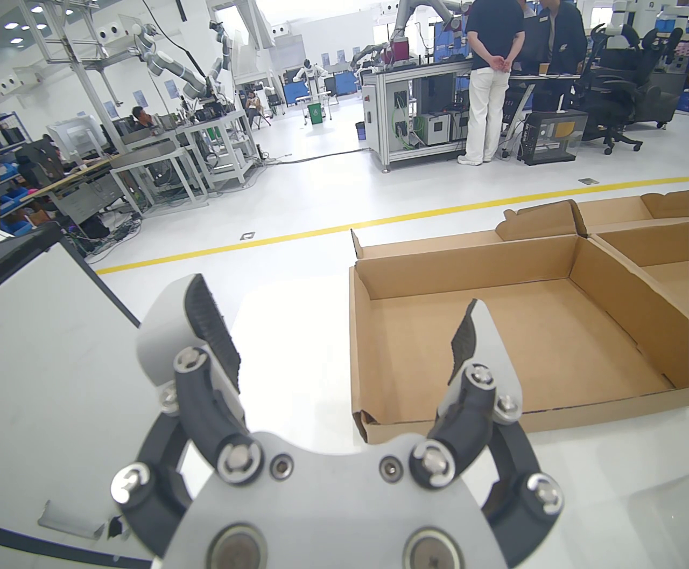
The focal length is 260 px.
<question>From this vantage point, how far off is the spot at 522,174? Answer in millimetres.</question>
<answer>2385 millimetres</answer>
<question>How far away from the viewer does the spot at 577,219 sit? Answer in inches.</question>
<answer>13.5 inches</answer>
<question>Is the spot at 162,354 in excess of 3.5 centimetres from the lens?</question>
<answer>yes</answer>
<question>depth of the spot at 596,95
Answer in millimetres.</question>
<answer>2351 millimetres</answer>
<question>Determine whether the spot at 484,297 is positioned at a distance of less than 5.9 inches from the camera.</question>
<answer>no</answer>
